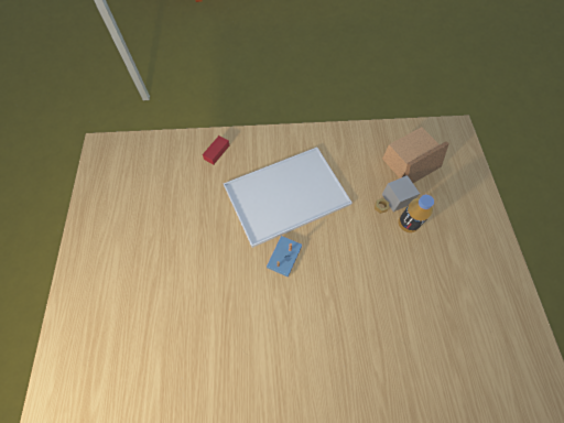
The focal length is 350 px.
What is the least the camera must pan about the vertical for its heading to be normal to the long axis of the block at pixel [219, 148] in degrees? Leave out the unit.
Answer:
58
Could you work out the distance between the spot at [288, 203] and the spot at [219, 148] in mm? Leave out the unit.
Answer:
244
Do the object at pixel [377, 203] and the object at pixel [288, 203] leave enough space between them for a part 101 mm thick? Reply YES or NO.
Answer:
NO
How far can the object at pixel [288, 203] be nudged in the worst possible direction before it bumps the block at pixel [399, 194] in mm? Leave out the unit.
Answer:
89
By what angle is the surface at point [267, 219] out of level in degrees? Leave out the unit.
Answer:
0
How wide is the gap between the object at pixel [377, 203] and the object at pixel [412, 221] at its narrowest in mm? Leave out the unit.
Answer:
34
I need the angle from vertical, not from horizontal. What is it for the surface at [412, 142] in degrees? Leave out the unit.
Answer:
90
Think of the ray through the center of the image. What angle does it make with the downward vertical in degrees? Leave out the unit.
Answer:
26
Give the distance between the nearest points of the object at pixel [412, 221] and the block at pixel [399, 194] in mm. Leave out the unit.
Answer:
16
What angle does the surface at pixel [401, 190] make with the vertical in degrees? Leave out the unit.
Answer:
89
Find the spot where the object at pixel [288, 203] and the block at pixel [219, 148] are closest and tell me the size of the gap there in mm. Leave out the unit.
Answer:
73
